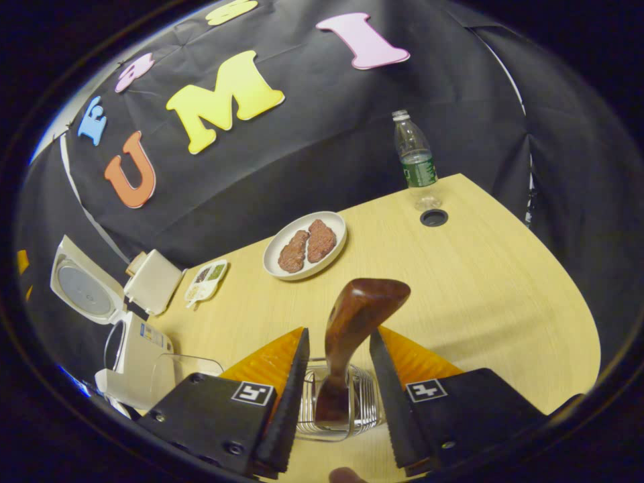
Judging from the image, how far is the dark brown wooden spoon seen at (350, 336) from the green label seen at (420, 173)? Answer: around 339 mm
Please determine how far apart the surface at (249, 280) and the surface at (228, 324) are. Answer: around 131 mm
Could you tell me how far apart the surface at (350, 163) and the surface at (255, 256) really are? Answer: around 378 mm
